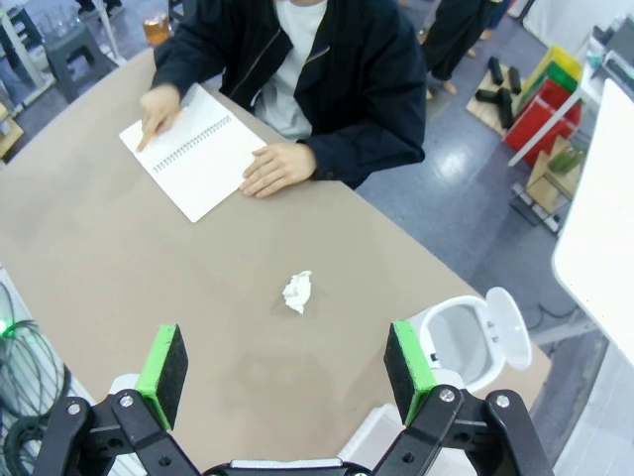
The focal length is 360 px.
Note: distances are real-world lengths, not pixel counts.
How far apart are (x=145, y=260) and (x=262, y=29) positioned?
1.691ft

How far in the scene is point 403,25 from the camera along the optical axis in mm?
562

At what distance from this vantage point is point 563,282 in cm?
68.2

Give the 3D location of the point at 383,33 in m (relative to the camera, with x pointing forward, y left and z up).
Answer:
(0.557, -0.119, 0.381)

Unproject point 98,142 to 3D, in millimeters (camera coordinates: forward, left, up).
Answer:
(653, 469, 226)

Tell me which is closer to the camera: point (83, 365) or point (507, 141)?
point (83, 365)

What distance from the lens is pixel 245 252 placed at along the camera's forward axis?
610 mm

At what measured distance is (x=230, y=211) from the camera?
63.2cm

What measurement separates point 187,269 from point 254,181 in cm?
19.1

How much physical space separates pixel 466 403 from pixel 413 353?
2.6 cm

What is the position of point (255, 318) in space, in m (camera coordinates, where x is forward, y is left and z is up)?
(0.574, 0.101, -0.115)

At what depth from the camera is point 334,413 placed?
53.5cm

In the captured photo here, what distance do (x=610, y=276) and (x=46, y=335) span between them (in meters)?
1.262

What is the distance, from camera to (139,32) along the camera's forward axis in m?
1.924

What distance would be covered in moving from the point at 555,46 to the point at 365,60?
7.388 feet

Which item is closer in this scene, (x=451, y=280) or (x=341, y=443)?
(x=341, y=443)

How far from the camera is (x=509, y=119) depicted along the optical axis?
1975 millimetres

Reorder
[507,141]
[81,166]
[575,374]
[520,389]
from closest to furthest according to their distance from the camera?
[520,389] < [81,166] < [575,374] < [507,141]

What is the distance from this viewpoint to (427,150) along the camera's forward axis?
1.869 metres

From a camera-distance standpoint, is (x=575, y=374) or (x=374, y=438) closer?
(x=374, y=438)

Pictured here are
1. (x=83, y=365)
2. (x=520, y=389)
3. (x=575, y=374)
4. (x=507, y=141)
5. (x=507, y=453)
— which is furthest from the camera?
(x=507, y=141)

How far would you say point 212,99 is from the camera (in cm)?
71.5

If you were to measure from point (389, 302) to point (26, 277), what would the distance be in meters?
0.696
